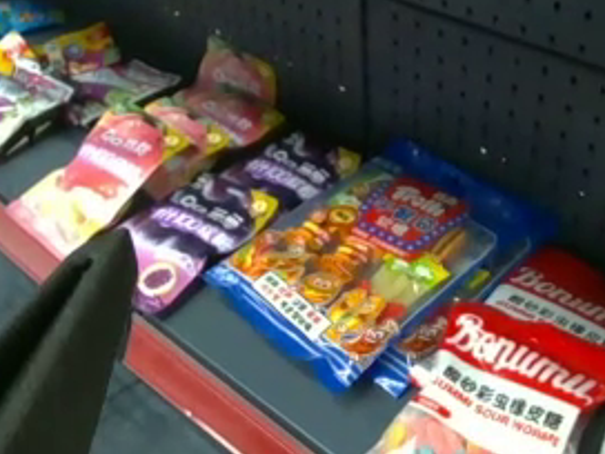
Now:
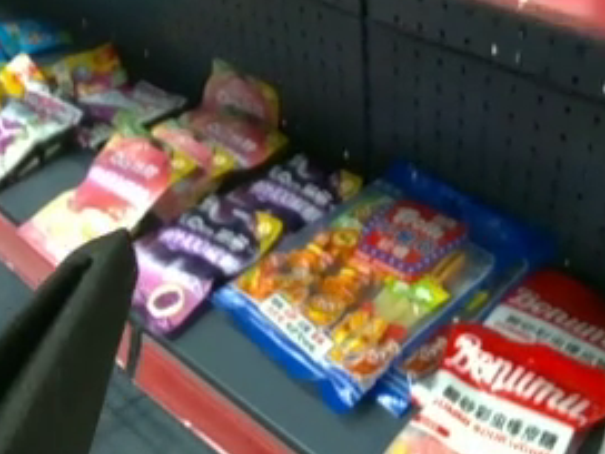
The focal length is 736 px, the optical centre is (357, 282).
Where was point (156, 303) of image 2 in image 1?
[147, 282]
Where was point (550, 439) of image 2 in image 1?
[555, 420]
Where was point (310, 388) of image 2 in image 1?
[305, 367]
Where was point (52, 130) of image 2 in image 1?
[42, 107]
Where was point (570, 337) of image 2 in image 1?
[575, 316]
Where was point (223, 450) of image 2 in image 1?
[216, 433]
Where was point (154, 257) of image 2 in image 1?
[146, 235]
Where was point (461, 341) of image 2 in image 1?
[462, 320]
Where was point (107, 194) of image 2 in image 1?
[99, 172]
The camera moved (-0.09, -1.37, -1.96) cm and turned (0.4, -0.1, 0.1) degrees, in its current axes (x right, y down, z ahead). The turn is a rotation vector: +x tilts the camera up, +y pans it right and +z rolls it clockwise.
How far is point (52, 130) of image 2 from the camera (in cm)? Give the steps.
In image 1: (42, 107)
Lens distortion: small
Without the rotation = (42, 107) rotated by (-0.4, 0.1, -0.1) degrees = (44, 113)
Shift in y = 113 - 130 = -17 px
Pixels from centre = 113 - 282 = -169 px
Depth = (focal length * move down - pixels from centre * move ahead) / shift = (736 * (-1.37) - (-169) * (-1.96)) / (-17) = (-1008.32 - 331.24) / (-17) = -1339.56 / (-17) = 78.8 cm
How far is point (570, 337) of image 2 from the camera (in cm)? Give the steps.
In image 1: (575, 316)
Lens distortion: small
Without the rotation = (575, 316) rotated by (-0.4, 0.1, -0.1) degrees = (577, 321)
Shift in y = 321 - 337 = -16 px
Pixels from centre = 321 - 282 = 39 px
Depth = (focal length * move down - pixels from centre * move ahead) / shift = (736 * (-1.37) - 39 * (-1.96)) / (-16) = (-1008.32 - (-76.44)) / (-16) = -931.88 / (-16) = 58.2 cm
